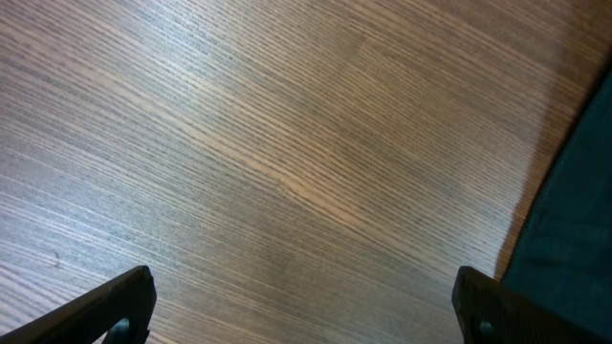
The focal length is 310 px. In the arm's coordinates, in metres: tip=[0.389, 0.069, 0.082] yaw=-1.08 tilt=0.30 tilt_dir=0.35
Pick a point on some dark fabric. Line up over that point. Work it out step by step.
Dark fabric: pixel (559, 268)
Spot straight below the gripper: (298, 204)
Offset right in the image ≈ 0.174 m
Offset up in the image ≈ -0.045 m
Image right, in the arm's axes = (cos(yaw), sin(yaw)) = (cos(-1.08), sin(-1.08)) = (0.471, -0.882)
Image up, in the arm's axes = (-sin(yaw), cos(yaw)) = (0.882, 0.471)
Move = offset right × image right + offset up × image up = 0.174 × (0.471, -0.882) + (-0.045) × (0.882, 0.471) = (0.042, -0.175) m
New position = tip + move = (0.389, 0.069) + (0.042, -0.175) = (0.431, -0.106) m
Length of the move = √(0.042² + (-0.175)²) = 0.180 m
Lined up before moving (within 0.02 m)? 0.180 ≥ 0.02, so no
